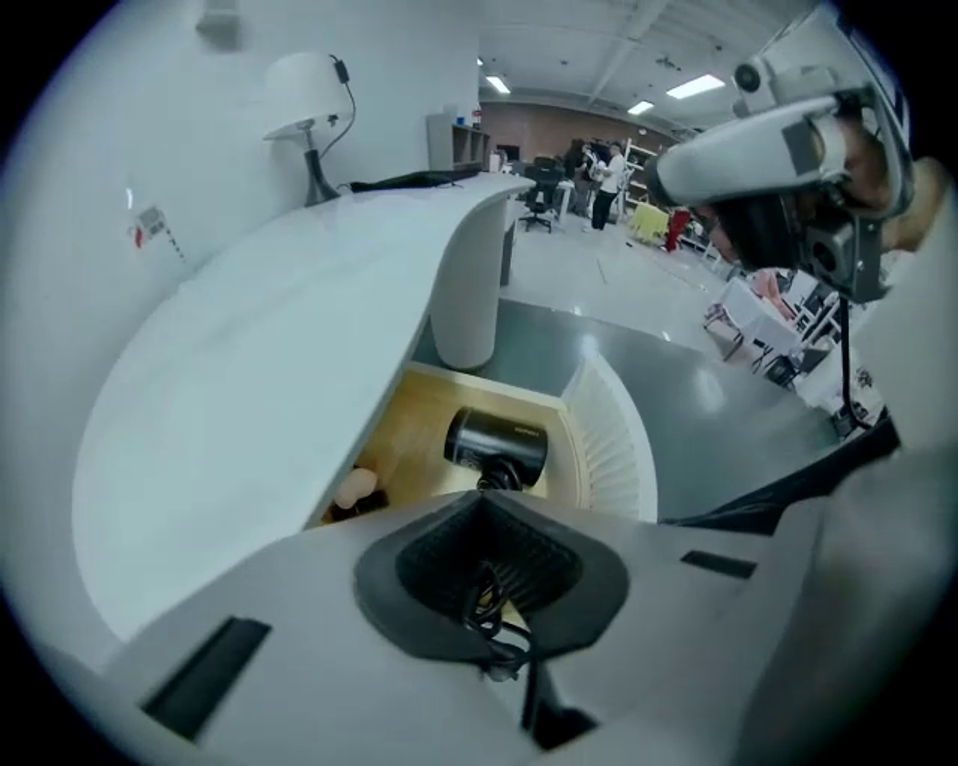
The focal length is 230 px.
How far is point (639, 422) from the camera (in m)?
0.156
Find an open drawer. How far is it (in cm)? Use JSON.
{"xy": [409, 427], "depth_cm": 31.4}
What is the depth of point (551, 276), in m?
2.183
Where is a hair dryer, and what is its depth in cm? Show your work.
Location: (499, 439)
Edge pixels: (446, 439), (544, 467)
Size in pixels = √((544 - 446)² + (467 - 439)²) = 102 px
Actual size ≈ 11.4 cm
Depth = focal length × actual size / size in pixels = 230 × 11.4 / 102 = 25.7 cm
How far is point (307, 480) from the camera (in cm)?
6.7
